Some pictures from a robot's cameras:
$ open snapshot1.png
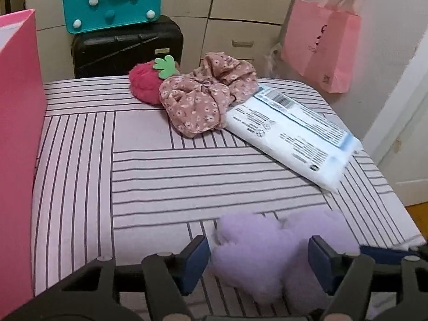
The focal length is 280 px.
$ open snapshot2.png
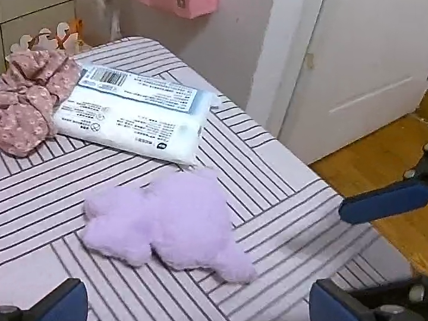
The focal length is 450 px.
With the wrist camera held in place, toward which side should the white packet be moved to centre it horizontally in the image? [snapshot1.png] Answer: left
